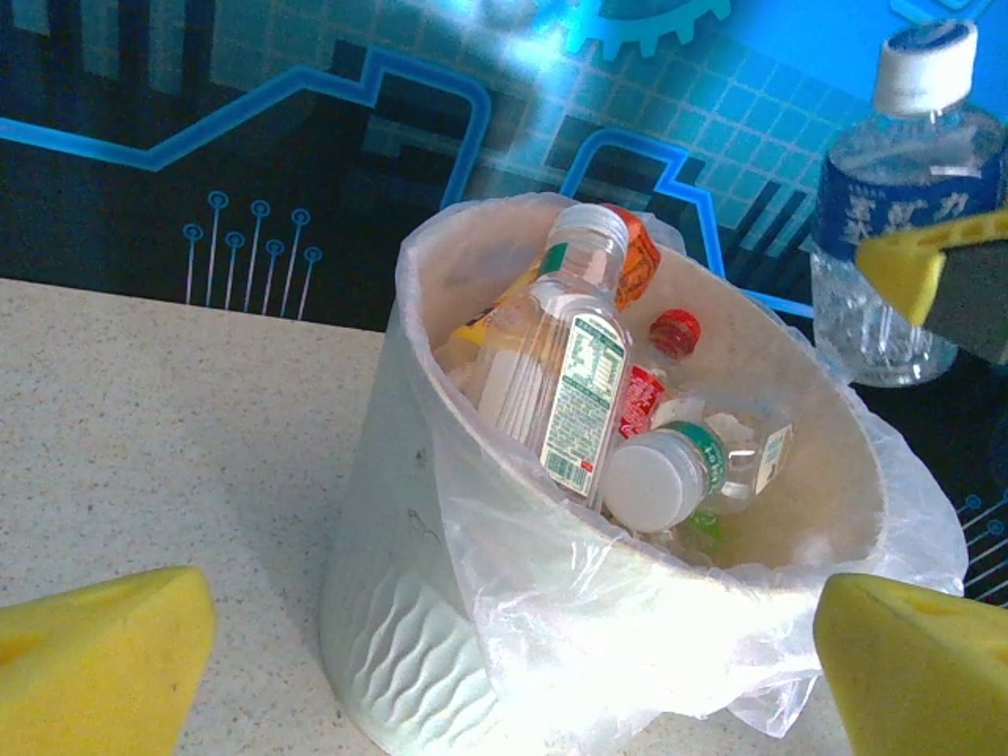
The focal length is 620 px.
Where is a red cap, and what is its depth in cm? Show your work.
Position in the image: (676, 331)
Endpoints: (654, 322), (696, 343)
Span in pixels = sqrt((696 - 654)^2 + (343 - 322)^2) = 47 px
Real span ≈ 3.0 cm
Distance = focal length * real span / span in pixels = 620 * 3.0 / 47 = 39.6 cm
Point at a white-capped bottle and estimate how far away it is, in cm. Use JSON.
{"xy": [662, 478], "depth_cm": 25.0}
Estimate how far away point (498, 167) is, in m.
0.600
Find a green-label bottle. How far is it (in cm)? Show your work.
Position in the image: (578, 374)
Endpoints: (485, 335), (626, 363)
Span in pixels = sqrt((626 - 485)^2 + (363 - 335)^2) = 144 px
Real span ≈ 6.2 cm
Distance = focal length * real span / span in pixels = 620 * 6.2 / 144 = 26.7 cm
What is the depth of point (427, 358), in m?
0.232
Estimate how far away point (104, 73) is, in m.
0.468
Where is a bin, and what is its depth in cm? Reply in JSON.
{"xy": [413, 632], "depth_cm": 29.9}
